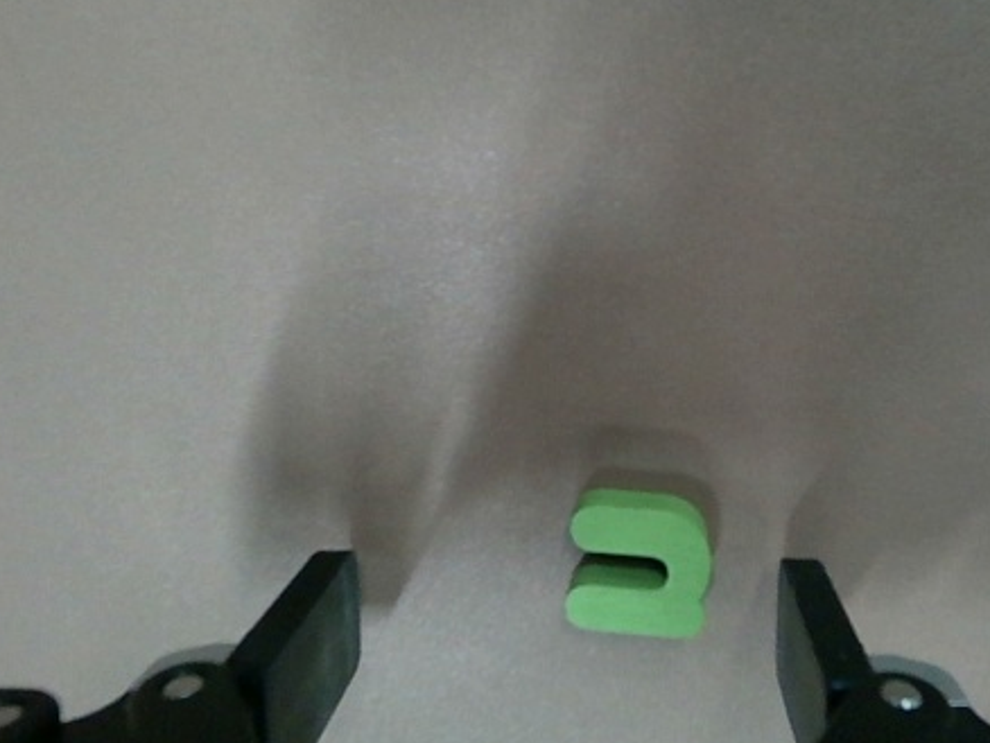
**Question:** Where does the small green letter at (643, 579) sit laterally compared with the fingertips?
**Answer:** Approximately 1.4 centimeters to the right.

